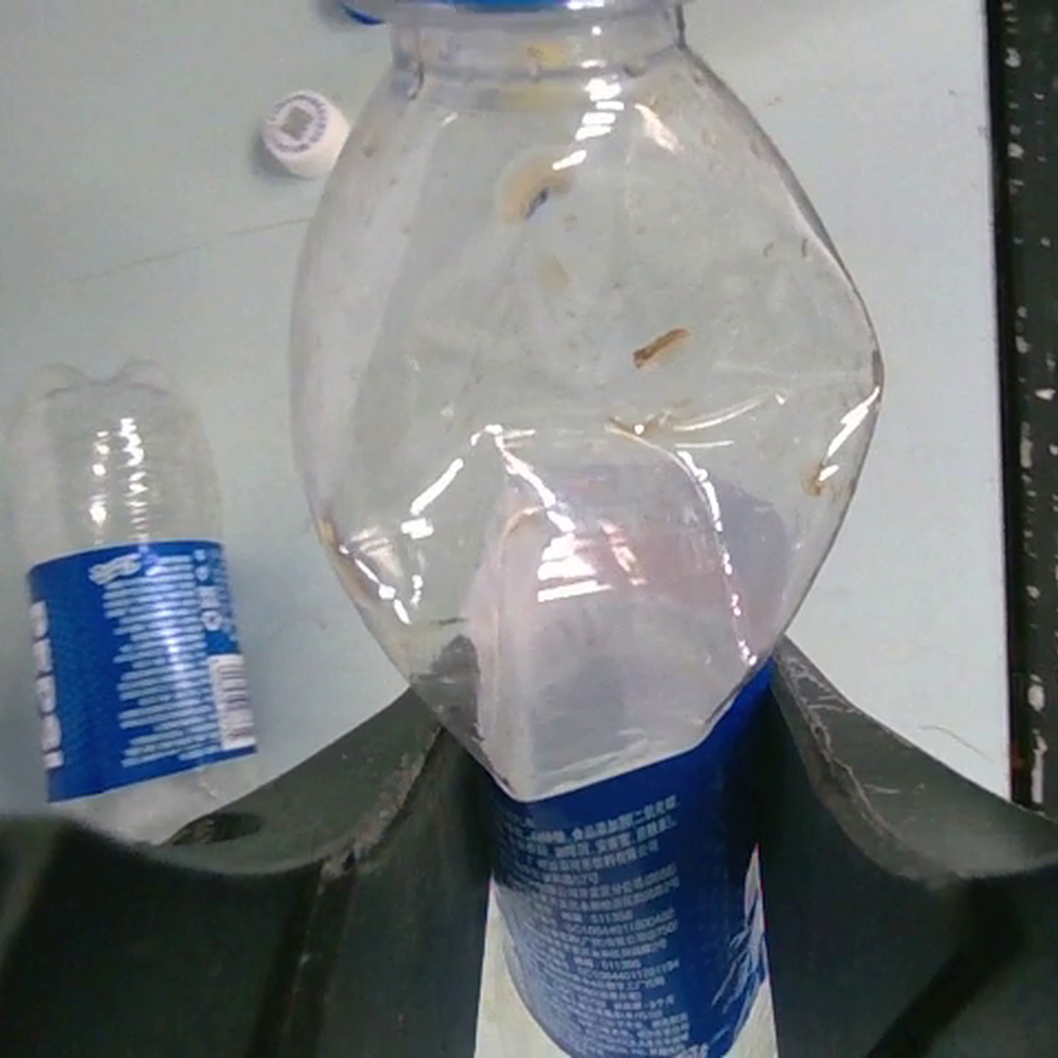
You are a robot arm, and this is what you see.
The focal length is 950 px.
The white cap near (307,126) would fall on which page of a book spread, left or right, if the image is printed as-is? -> left
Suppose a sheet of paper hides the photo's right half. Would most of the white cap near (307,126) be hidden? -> no
